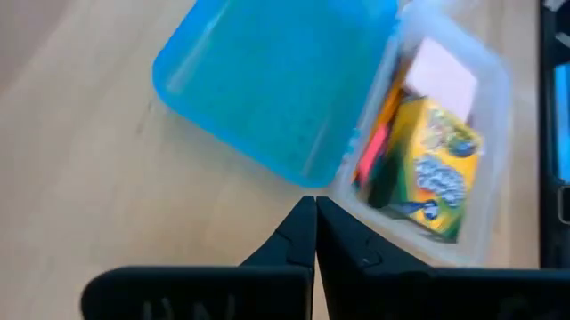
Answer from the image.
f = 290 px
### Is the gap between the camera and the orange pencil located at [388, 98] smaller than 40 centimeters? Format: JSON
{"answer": true}

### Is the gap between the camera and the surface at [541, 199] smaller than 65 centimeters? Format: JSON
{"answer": true}

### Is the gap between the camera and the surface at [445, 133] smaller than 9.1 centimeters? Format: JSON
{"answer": false}

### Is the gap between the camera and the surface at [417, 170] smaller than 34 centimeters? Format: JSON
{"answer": true}

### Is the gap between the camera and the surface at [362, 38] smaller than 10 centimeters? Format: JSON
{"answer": false}

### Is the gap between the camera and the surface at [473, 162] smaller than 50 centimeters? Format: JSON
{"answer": true}

